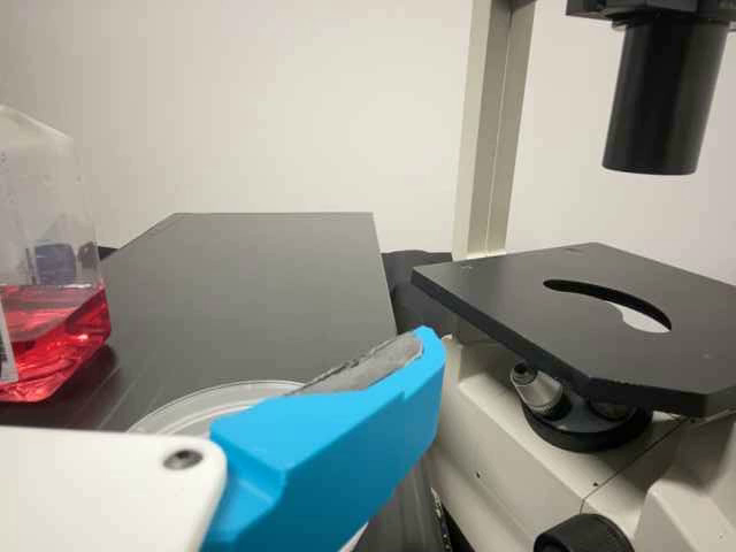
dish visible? yes
